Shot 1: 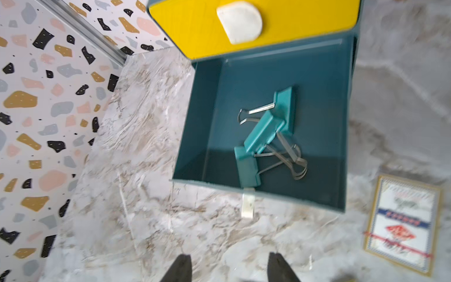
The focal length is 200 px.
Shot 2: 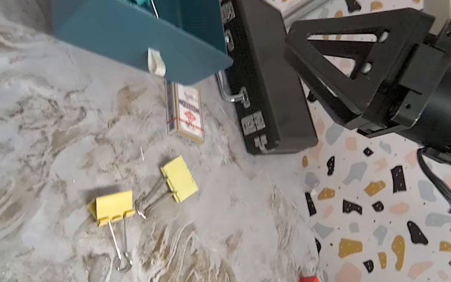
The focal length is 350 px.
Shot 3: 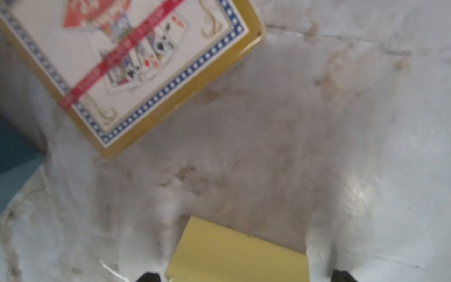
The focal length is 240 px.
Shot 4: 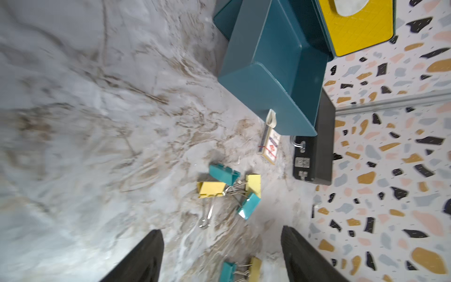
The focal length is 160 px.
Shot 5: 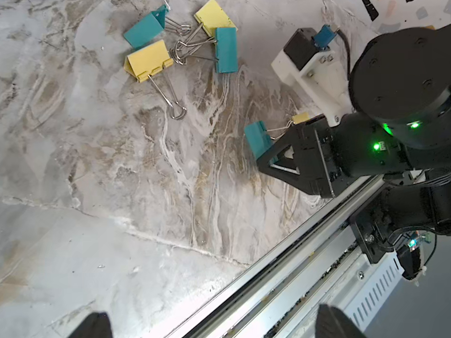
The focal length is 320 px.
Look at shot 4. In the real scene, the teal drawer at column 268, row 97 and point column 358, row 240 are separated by 674 millimetres, point to point.
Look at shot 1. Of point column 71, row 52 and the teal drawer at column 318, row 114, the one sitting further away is point column 71, row 52.
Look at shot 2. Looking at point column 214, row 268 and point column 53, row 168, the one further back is point column 214, row 268.
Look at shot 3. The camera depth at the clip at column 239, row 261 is 82 millimetres.
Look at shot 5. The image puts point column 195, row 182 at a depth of 349 millimetres.
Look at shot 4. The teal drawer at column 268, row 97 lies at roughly 209 millimetres from the camera.
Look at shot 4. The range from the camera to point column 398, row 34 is 416 millimetres.
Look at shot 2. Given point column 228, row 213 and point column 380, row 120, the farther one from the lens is point column 228, row 213.
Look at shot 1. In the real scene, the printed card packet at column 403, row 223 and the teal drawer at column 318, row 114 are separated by 146 millimetres, point to point.
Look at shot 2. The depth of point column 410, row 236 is 761 millimetres.
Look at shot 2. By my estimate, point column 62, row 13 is 281 millimetres from the camera.
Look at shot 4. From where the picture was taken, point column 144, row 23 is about 210 millimetres away.
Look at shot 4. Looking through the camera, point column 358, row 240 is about 568 millimetres away.
